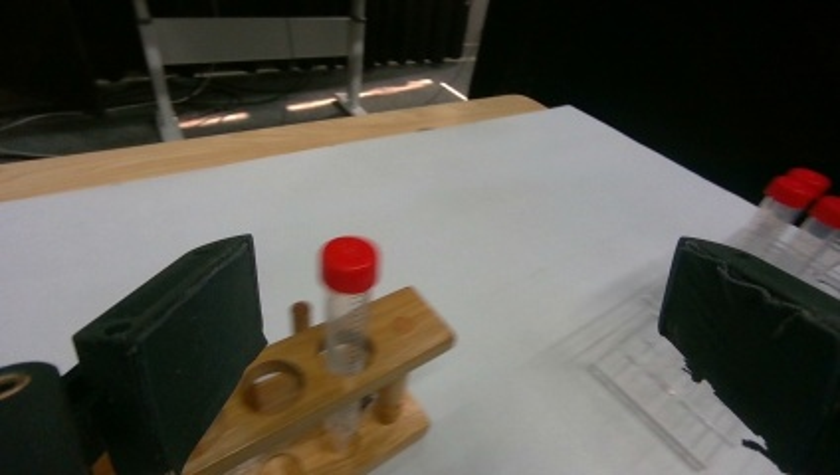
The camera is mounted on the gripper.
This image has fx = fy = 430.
### how wide the red cap at column 347, row 252 is?
1.8 centimeters

### What's the distance from my viewpoint to the red cap at column 347, row 252?
14.7 centimeters

